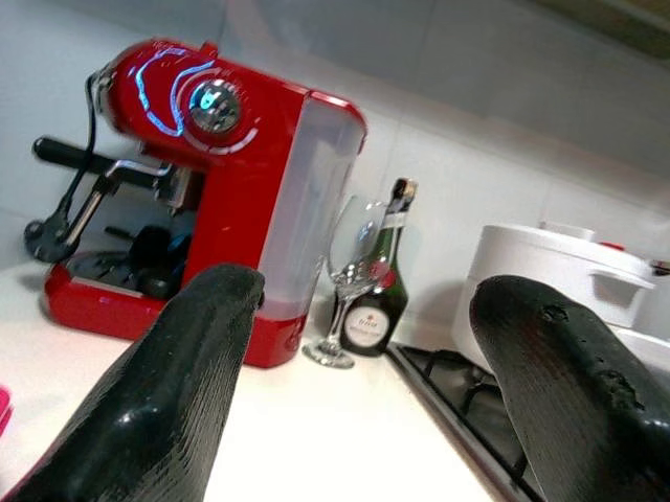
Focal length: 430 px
Is it the case that the point at (184, 76) is closer to the camera than the point at (304, 317)? (yes/no) Answer: Yes.
Is it the case that the point at (544, 395) is closer to the camera than the point at (80, 178)? (yes/no) Answer: Yes.
Is it the case that the point at (154, 68) is closer to the camera than the point at (175, 198)? (yes/no) Answer: Yes.
I need to know if the point at (266, 162) is closer than 0.9 metres to the camera. (yes/no) Answer: Yes.
Checking: how far is the point at (184, 76) from the point at (154, 68)? (in m) Reply in plain English. Answer: The 3D distance between the point at (184, 76) and the point at (154, 68) comes to 0.028 metres.
